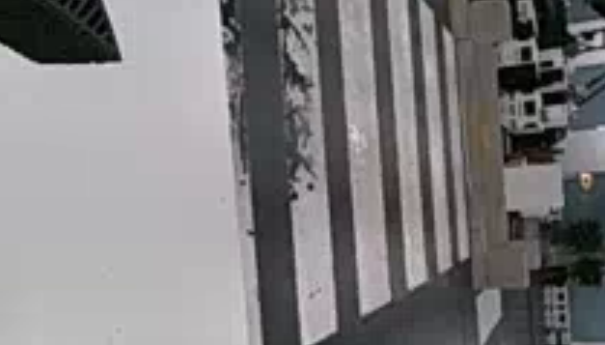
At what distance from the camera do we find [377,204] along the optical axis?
3.658 m

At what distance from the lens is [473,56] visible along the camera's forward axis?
7115mm

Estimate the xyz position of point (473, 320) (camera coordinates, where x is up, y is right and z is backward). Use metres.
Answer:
(-1.519, 1.757, -6.275)

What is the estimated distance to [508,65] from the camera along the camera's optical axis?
8987 millimetres

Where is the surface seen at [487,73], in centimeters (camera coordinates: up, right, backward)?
(120.1, 227.7, -767.9)

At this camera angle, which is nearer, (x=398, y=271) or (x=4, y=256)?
(x=4, y=256)

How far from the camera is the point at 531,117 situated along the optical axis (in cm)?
890.0

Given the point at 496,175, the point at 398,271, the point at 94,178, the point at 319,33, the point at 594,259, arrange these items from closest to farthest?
1. the point at 94,178
2. the point at 319,33
3. the point at 398,271
4. the point at 496,175
5. the point at 594,259

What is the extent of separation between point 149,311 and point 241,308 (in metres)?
0.160

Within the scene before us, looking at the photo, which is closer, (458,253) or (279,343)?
(279,343)

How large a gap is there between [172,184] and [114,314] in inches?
5.67

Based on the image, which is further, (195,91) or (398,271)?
(398,271)

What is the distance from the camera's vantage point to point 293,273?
2.575m

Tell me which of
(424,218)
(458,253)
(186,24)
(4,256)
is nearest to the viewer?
(4,256)

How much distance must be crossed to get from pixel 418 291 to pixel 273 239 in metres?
2.179

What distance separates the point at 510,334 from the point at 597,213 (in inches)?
212.92

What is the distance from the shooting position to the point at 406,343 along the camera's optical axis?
3.970m

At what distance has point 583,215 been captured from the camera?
13.230m

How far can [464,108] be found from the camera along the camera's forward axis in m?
6.673

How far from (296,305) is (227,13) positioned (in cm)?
116.9

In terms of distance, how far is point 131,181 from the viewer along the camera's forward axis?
1.857 feet

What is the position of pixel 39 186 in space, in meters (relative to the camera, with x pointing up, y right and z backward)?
(-0.011, -0.192, -0.472)

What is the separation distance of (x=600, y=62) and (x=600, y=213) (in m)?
3.166
